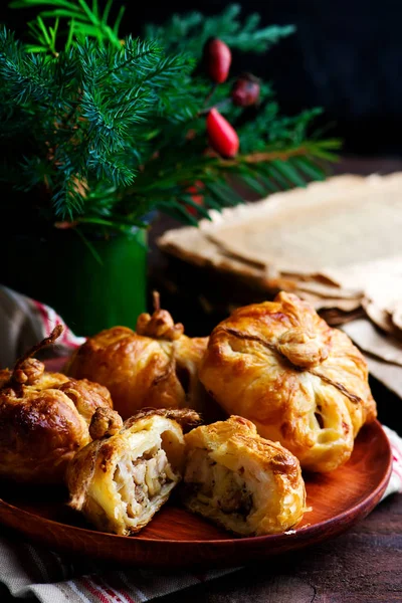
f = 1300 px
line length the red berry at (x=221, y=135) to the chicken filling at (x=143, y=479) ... 8.8 inches
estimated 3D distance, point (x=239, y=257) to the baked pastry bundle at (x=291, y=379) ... 10.7 inches
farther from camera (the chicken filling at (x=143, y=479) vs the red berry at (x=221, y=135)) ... the red berry
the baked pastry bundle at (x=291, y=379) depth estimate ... 23.4 inches
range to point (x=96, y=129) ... 24.1 inches
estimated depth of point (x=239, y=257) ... 33.7 inches
